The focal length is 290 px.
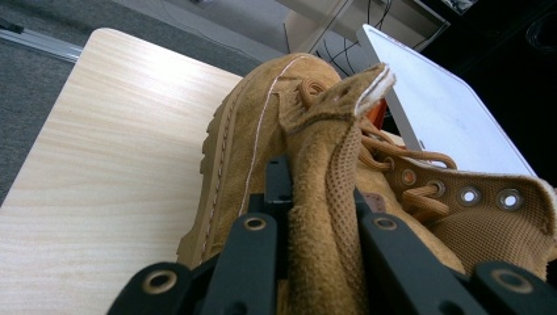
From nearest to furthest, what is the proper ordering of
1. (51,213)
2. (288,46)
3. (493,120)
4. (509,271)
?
(509,271), (51,213), (493,120), (288,46)

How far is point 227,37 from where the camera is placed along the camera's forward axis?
67.10 inches

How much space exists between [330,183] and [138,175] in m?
0.256

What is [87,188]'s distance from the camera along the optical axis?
25.4cm

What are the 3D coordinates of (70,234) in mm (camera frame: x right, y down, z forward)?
(-168, 62, 228)

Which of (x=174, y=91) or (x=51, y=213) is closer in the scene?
(x=51, y=213)

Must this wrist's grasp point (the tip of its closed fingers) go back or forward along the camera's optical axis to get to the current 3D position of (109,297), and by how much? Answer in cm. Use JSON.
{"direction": "forward", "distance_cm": 10.6}

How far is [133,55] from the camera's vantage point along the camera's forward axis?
367 mm

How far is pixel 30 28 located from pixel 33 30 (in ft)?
0.046

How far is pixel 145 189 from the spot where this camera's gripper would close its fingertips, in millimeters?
220

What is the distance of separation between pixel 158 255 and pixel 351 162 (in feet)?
0.752

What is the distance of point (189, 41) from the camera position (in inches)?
58.68

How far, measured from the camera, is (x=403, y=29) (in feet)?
5.501

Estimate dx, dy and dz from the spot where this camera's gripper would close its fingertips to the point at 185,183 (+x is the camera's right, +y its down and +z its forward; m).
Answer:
(-0.109, 0.020, 0.193)

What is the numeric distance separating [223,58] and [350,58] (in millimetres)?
1105

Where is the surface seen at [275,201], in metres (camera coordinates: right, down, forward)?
(-0.001, 0.012, 0.082)

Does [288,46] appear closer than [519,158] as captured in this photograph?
No

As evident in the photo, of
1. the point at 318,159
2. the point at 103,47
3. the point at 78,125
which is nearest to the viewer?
the point at 318,159

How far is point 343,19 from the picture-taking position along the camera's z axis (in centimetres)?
162.3

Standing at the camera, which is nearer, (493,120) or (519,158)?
(519,158)

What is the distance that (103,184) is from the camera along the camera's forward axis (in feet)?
0.861

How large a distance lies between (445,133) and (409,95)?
0.054 meters

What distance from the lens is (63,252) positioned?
0.722 ft

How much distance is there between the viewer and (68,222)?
23.2 cm

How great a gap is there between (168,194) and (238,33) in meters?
1.716

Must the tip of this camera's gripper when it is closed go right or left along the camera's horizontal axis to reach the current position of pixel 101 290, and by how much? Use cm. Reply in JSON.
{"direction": "left", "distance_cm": 14.6}

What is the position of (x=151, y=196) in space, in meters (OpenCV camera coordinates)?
(-0.125, 0.038, 0.279)
